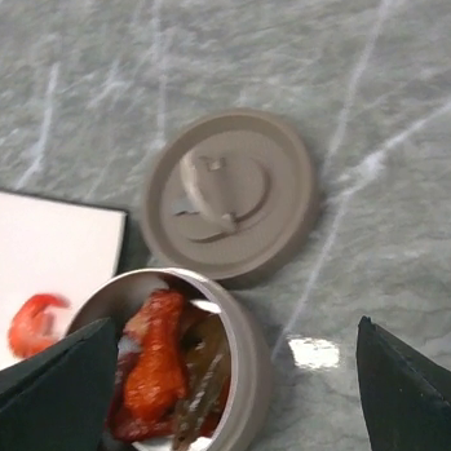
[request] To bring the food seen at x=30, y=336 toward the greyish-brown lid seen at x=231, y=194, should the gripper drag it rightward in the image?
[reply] yes
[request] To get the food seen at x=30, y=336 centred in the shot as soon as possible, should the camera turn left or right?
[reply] left
